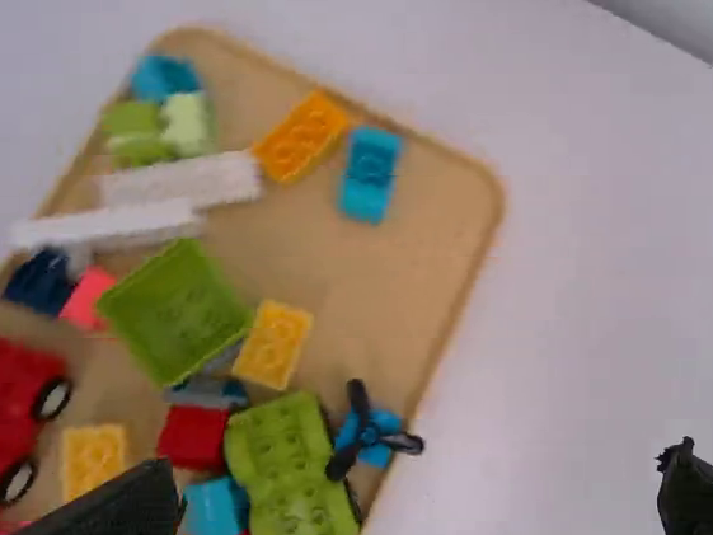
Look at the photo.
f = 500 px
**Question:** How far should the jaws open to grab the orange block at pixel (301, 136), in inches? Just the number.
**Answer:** 1.4

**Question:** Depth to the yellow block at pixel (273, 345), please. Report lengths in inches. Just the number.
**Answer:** 11.8

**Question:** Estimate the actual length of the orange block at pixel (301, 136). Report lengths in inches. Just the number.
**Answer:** 2.6

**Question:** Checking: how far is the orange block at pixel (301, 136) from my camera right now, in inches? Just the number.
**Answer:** 12.8

